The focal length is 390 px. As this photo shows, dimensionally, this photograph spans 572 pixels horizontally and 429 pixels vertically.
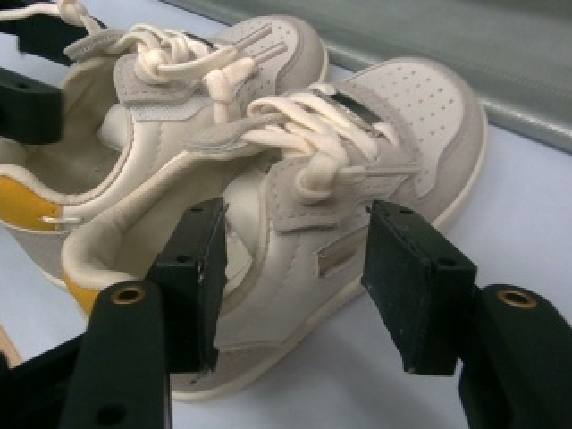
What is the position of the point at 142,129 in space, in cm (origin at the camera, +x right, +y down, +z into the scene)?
(-4.0, -2.4, 10.5)

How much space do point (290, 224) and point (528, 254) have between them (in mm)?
101

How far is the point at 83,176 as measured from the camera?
0.14 m

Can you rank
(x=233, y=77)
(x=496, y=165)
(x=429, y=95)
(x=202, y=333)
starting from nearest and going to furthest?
(x=202, y=333) → (x=233, y=77) → (x=429, y=95) → (x=496, y=165)

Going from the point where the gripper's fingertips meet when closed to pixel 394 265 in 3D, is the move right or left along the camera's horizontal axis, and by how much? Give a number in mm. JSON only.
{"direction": "right", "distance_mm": 21}

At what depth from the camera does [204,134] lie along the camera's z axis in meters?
0.10

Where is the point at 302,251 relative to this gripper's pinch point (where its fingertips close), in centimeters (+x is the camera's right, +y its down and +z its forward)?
(0.3, 0.3, -1.7)

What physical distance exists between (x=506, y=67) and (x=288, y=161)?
15.1cm

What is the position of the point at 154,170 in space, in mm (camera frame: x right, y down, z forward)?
(-38, -12, 108)

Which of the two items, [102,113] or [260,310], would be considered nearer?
[260,310]

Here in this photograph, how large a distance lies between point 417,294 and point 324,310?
0.186 ft

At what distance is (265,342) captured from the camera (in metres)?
0.10

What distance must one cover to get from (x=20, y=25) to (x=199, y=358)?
0.590ft

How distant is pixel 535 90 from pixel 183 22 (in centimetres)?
21.3

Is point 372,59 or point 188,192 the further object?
point 372,59

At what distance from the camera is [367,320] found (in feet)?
0.46

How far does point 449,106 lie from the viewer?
0.14 metres

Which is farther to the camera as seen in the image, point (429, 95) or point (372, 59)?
point (372, 59)

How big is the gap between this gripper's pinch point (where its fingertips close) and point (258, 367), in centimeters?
4.9

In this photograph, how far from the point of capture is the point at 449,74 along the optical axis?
153mm

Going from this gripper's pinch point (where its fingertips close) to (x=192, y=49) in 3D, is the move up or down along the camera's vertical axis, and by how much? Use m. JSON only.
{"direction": "up", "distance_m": 0.067}

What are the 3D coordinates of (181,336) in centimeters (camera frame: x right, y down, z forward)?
(-1.9, 2.2, 6.7)

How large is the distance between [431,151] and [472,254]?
0.05m

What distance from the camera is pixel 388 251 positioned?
8.3 centimetres

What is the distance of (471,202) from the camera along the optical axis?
0.16 metres

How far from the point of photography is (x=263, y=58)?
156 millimetres

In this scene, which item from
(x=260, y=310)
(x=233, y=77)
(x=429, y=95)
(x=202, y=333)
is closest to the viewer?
(x=202, y=333)
